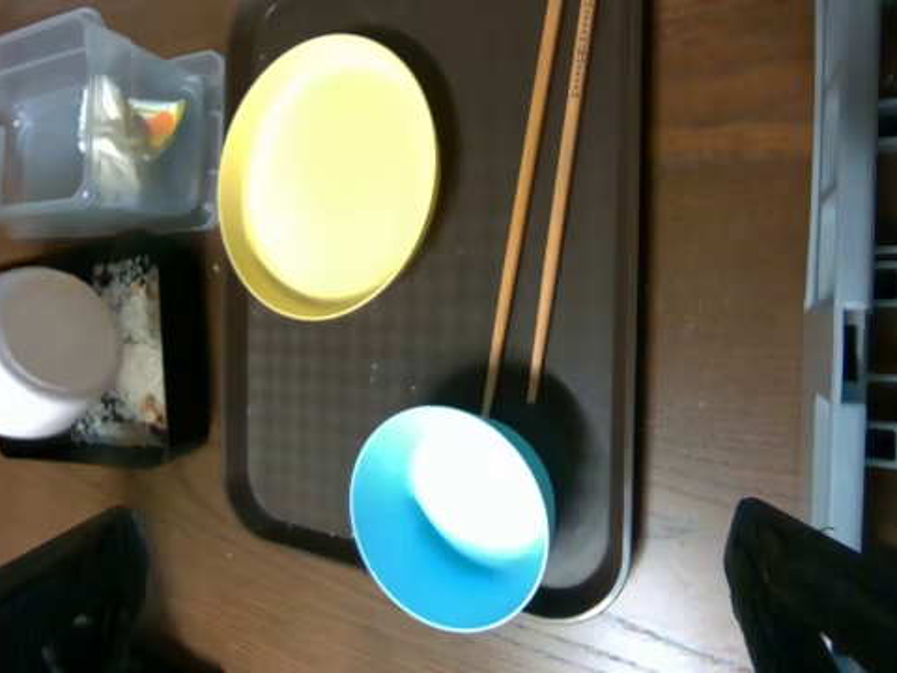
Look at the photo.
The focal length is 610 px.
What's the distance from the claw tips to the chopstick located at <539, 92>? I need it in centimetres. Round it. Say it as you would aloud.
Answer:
thirty centimetres
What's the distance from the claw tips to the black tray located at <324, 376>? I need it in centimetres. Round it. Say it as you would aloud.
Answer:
thirty-three centimetres
